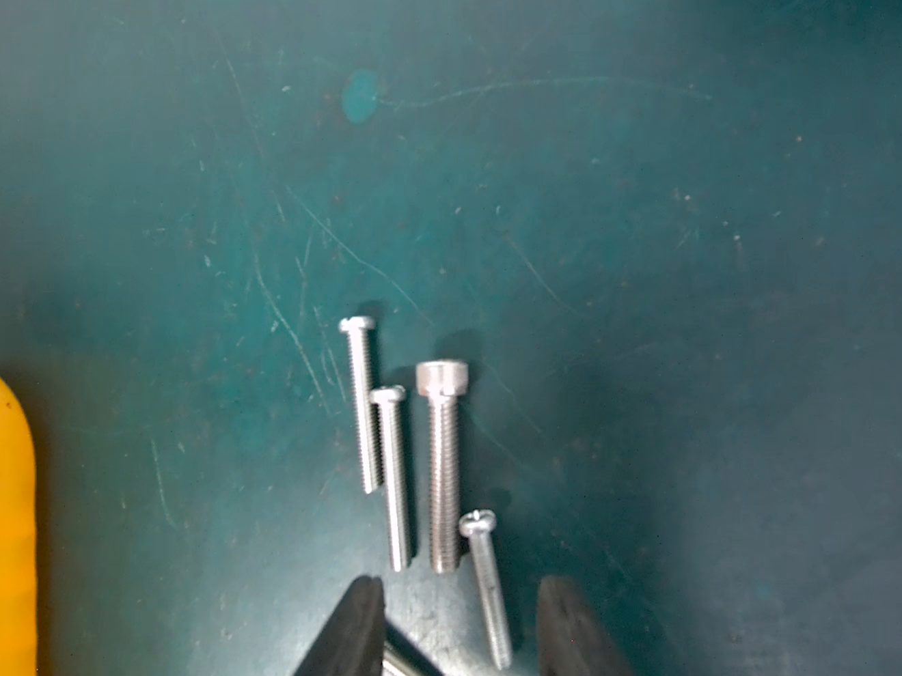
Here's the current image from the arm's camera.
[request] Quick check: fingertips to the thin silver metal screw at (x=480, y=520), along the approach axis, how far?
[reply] about 2.0 centimetres
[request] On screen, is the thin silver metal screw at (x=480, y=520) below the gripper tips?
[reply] no
